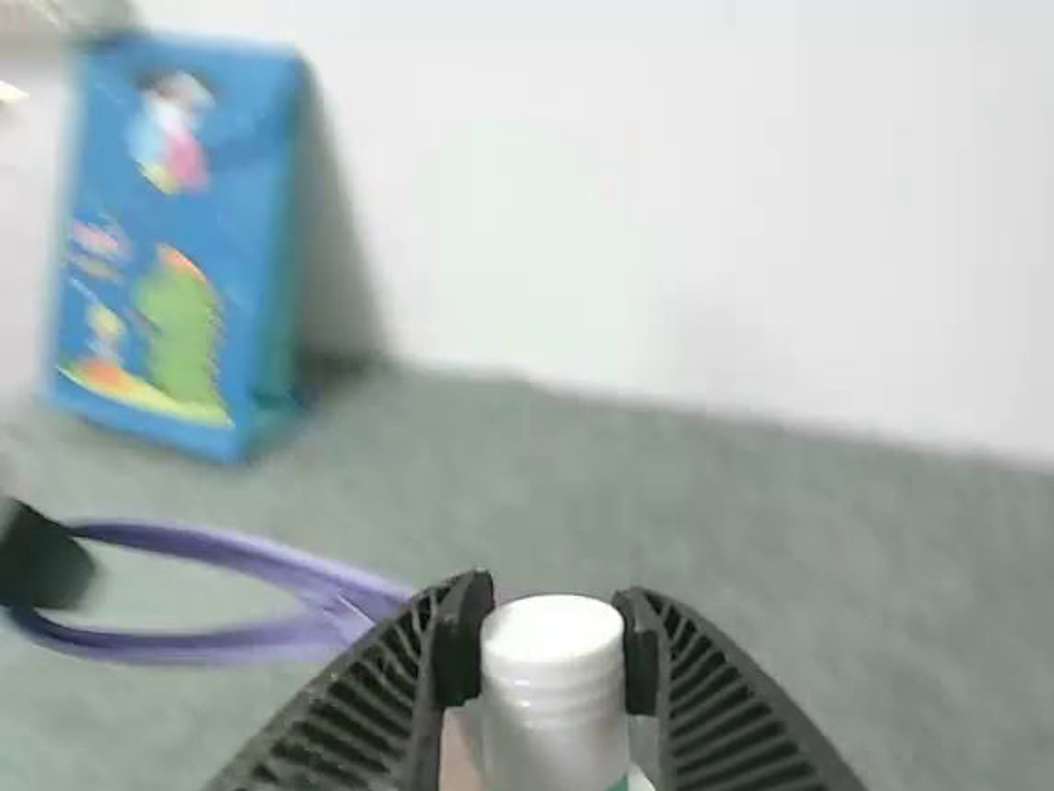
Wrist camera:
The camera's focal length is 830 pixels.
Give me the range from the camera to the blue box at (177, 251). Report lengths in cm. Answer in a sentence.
The camera is separated from the blue box at (177, 251) by 56.1 cm.
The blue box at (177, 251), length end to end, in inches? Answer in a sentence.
The actual length of the blue box at (177, 251) is close to 10.6 in.
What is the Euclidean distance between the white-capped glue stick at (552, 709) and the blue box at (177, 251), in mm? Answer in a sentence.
The segment joining the white-capped glue stick at (552, 709) and the blue box at (177, 251) has a length of 554 mm.
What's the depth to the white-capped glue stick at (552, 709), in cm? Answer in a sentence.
The camera is separated from the white-capped glue stick at (552, 709) by 11.3 cm.
